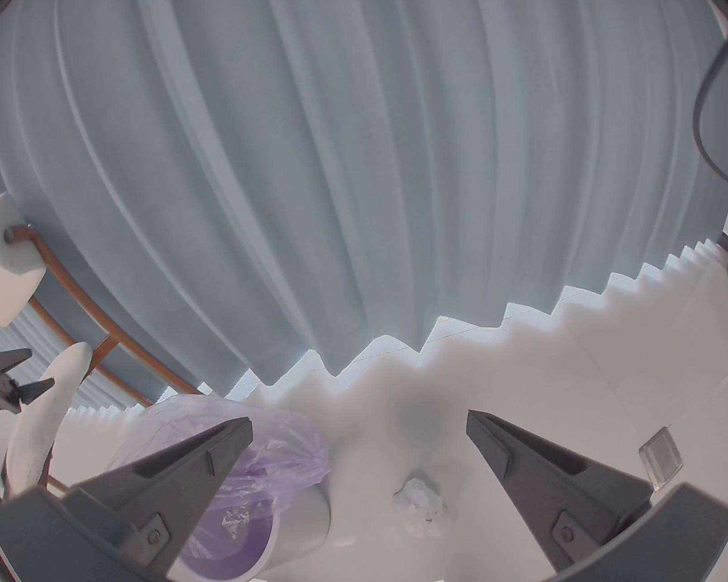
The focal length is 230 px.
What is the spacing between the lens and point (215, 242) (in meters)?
0.40

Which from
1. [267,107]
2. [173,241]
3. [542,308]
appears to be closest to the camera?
[267,107]

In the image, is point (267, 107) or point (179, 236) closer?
point (267, 107)

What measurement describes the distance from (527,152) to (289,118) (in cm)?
37.3

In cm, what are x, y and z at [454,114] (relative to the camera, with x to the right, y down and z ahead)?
(13.4, -26.4, 29.0)

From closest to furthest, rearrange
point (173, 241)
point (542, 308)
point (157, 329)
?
1. point (173, 241)
2. point (157, 329)
3. point (542, 308)

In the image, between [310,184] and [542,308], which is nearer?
[310,184]

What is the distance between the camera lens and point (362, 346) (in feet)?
2.02

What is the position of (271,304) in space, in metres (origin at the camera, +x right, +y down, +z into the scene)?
(-0.219, 0.030, 0.531)

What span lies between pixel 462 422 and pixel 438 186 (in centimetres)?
47.5

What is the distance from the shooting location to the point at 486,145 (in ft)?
1.03

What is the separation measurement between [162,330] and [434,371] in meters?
0.68

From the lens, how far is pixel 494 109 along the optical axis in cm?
27.8

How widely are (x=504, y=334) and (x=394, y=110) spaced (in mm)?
574

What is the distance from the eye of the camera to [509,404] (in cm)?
43.0

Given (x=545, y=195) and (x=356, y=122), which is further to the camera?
(x=545, y=195)

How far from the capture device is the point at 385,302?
1.777ft

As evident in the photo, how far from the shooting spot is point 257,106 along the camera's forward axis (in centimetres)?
27.2

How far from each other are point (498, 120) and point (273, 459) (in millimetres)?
585

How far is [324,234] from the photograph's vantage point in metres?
0.42

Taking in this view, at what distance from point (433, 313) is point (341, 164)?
0.41 m

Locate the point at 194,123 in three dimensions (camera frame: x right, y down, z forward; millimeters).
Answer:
(-235, -239, 243)

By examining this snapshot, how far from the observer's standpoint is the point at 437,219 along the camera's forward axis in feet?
1.42
